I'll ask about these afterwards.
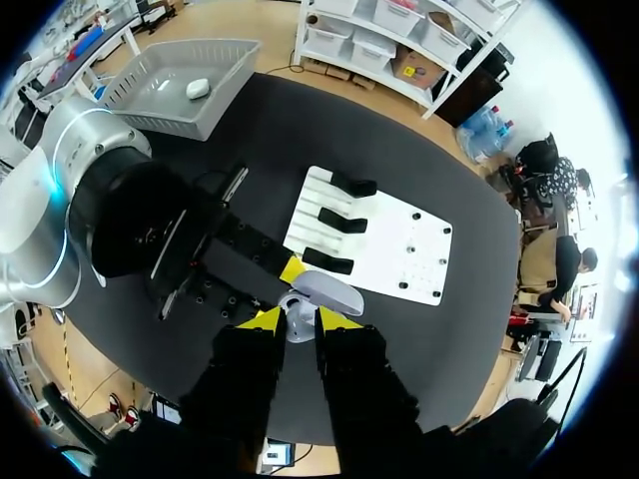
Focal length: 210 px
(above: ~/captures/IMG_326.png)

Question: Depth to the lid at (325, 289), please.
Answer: 121 millimeters.

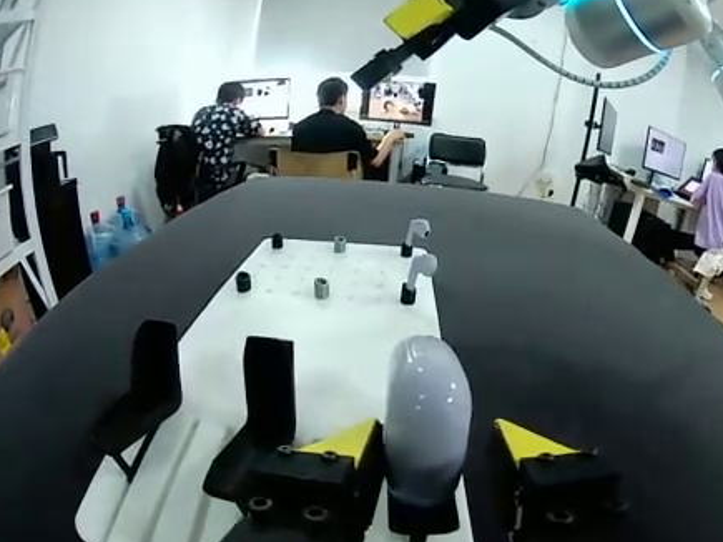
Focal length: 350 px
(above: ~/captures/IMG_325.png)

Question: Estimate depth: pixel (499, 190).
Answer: 2713 millimeters.

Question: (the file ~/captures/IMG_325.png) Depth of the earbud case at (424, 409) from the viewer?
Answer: 82 millimeters.

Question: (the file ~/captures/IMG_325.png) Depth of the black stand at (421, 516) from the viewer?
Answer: 81 millimeters.

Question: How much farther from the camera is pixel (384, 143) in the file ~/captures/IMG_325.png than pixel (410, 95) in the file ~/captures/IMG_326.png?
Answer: 813 millimeters.

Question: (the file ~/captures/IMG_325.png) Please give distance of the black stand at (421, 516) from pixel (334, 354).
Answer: 115 millimeters.

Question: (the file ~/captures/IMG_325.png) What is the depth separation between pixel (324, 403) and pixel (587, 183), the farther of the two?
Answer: 2262 millimeters.

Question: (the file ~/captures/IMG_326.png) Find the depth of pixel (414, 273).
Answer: 318 millimeters.

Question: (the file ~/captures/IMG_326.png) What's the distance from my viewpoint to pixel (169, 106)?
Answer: 317 millimeters.

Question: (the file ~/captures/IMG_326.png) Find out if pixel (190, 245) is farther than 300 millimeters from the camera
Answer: No.

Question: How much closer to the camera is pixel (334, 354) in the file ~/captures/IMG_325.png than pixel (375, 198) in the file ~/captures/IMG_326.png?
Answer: 139 millimeters.

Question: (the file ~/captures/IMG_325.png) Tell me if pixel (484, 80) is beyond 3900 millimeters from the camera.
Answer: No.

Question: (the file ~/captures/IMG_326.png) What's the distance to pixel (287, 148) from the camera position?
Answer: 331 millimeters.

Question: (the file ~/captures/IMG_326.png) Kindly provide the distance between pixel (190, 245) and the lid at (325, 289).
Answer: 93 millimeters.

